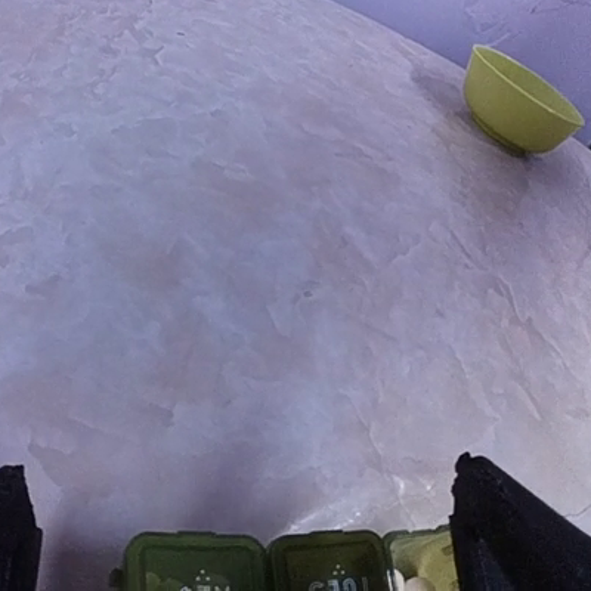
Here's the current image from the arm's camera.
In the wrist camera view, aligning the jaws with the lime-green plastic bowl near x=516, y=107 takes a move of 20.8 cm to the right and 2.4 cm up.
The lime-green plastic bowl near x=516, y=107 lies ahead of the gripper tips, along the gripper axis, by 28.6 cm.
